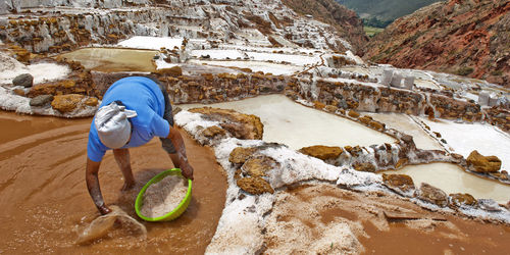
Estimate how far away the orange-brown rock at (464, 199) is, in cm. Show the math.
Edge pixels: (450, 199), (476, 199)
Real span: about 35.8 cm
Span in pixels = 476 - 450 = 26 px
Focal length: about 250 px
Depth = focal length * real span / span in pixels = 250 * 35.8 / 26 = 344.2 cm
